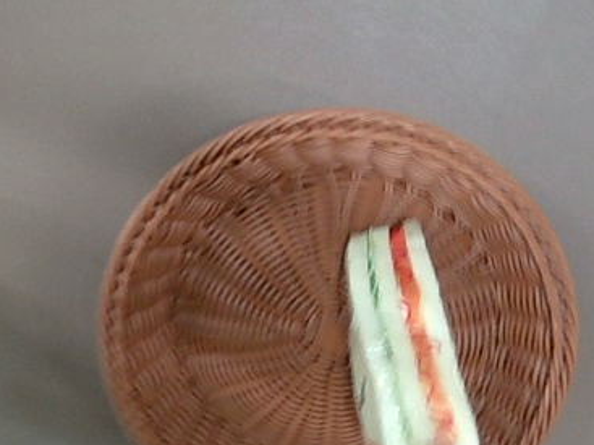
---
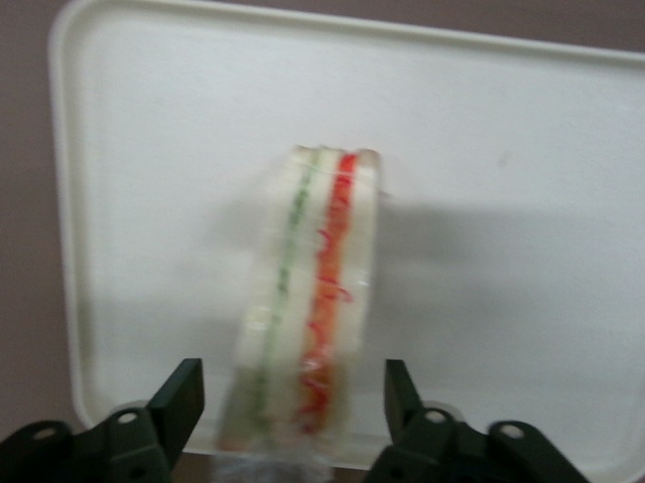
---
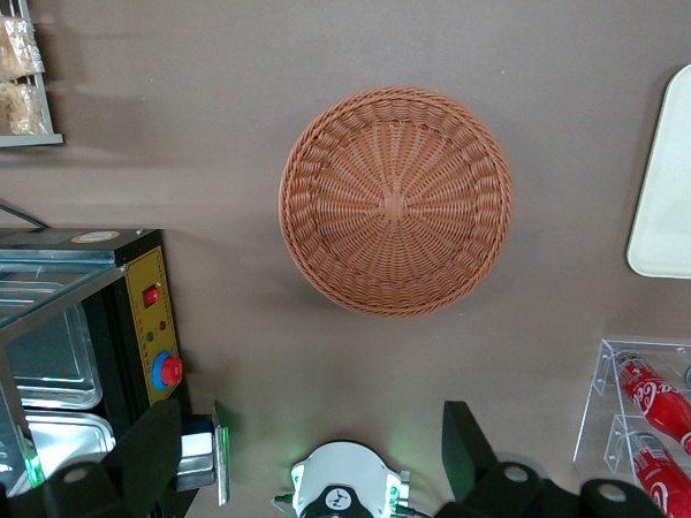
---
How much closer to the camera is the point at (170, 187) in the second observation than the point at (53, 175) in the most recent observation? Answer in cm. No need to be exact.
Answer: 44 cm
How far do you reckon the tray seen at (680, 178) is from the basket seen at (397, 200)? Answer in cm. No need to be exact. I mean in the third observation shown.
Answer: Approx. 35 cm
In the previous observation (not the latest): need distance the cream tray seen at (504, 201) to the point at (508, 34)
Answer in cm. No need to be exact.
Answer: Approx. 9 cm
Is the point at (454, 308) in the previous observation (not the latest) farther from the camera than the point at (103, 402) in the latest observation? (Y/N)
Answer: N
